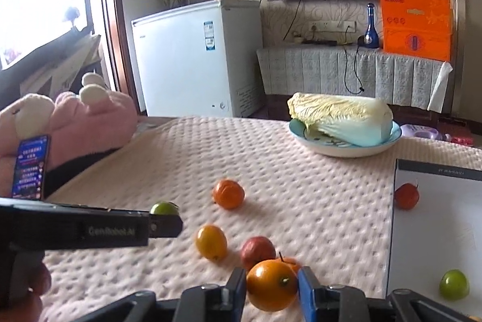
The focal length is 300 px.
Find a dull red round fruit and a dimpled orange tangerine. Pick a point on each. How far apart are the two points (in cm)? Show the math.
Dull red round fruit: at (258, 251), depth: about 27.7 cm
Dimpled orange tangerine: at (229, 193), depth: about 37.1 cm
Offset across the image: about 6.9 cm
Depth offset = 37.1 - 27.7 = 9.4 cm
Total distance = sqrt(offset across the image^2 + depth offset^2) = sqrt(6.9^2 + 9.4^2) = 11.7 cm
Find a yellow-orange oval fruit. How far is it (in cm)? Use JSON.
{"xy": [211, 242], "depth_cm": 29.6}
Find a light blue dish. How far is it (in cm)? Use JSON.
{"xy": [350, 149], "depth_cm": 44.4}
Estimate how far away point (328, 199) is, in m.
0.386
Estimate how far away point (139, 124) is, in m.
0.742
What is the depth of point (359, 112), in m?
0.464
